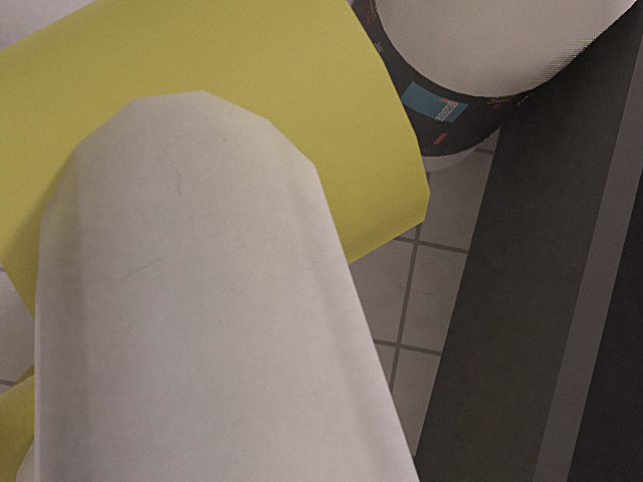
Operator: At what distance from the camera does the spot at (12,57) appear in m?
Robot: 0.342
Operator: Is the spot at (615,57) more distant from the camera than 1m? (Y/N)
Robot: N
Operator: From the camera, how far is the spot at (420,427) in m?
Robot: 0.677
